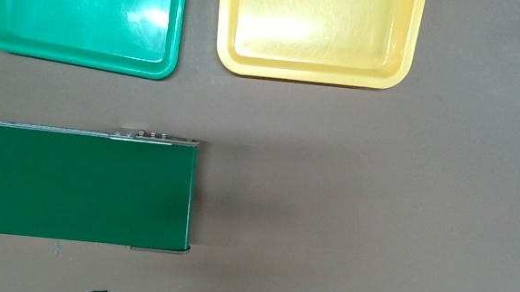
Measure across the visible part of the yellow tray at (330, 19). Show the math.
True span ≈ 26.4 cm
Opposite edges: (219, 21), (419, 21)
Span in the image = 419 − 219 = 200 px
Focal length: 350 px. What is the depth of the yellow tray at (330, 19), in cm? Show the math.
Distance = focal length × true span / span in the image = 350 × 26.4 / 200 = 46.2 cm
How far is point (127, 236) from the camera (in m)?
0.483
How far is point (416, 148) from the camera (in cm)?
53.2
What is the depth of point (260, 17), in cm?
47.6
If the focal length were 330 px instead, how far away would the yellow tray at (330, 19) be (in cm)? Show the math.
Distance = focal length × true span / span in the image = 330 × 26.4 / 200 = 43.6 cm
